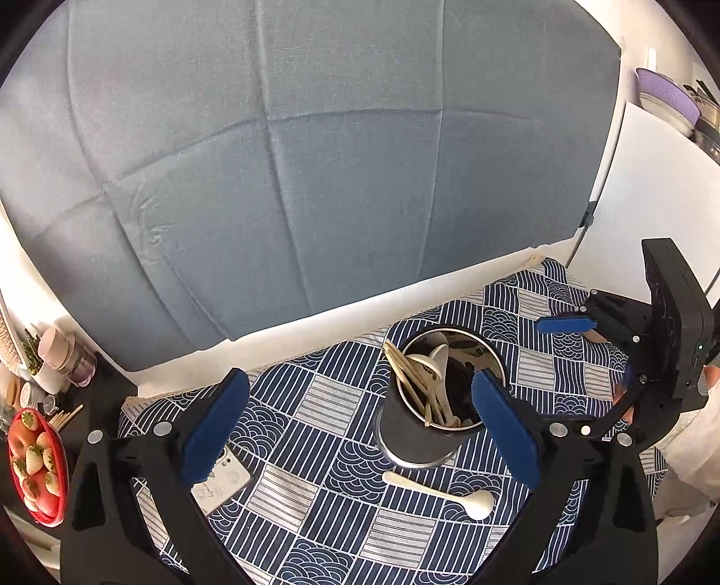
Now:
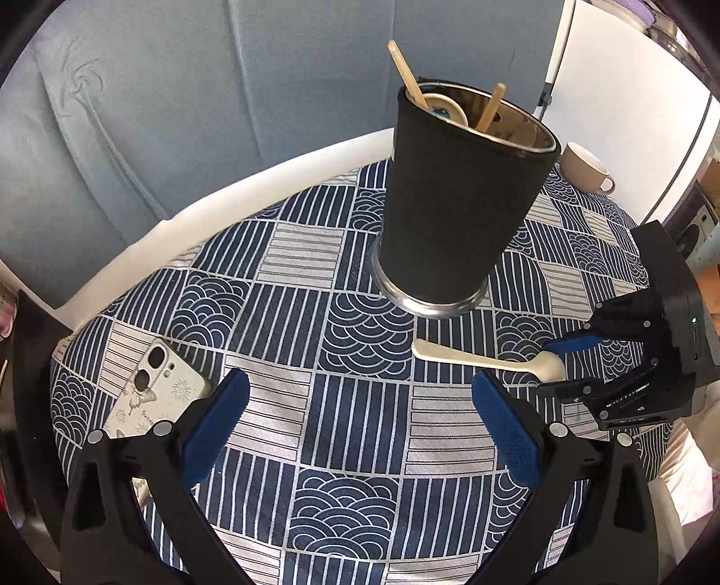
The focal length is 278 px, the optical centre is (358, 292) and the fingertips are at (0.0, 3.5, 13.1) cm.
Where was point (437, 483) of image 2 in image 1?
[377, 565]
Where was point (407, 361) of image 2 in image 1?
[380, 493]
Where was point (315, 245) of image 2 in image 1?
[339, 400]
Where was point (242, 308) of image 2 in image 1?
[282, 435]
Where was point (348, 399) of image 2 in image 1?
[337, 507]
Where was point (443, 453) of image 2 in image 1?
[386, 550]
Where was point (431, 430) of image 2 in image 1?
[383, 536]
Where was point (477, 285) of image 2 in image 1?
[446, 452]
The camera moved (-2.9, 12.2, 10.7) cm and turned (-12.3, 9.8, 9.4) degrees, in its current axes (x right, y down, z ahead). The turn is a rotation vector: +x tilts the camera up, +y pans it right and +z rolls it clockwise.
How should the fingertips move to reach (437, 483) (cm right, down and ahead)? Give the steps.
In image 1: (377, 565)
Lens distortion: too large to triangulate
Depth ≈ 16.3 cm
Right of the camera ≈ 5.8 cm
Down from the camera ≈ 14.0 cm
From the fingertips = (right, down, depth) - fingertips = (5.8, 14.0, 16.3) - (0.0, 3.5, 13.1) = (5.8, 10.5, 3.2) cm
Would the fingertips close on that exact spot? no
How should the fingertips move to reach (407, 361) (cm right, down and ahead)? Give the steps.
In image 1: (380, 493)
Lens distortion: too large to triangulate
Depth ≈ 21.4 cm
Right of the camera = (x - centre x) × depth / focal length = (407 - 358) × 21.4 / 278 = 3.8 cm
Down from the camera = (y - centre y) × depth / focal length = (361 - 292) × 21.4 / 278 = 5.3 cm
From the fingertips = (right, down, depth) - fingertips = (3.8, 5.3, 21.4) - (0.0, 3.5, 13.1) = (3.8, 1.8, 8.3) cm
Would the fingertips close on that exact spot? no
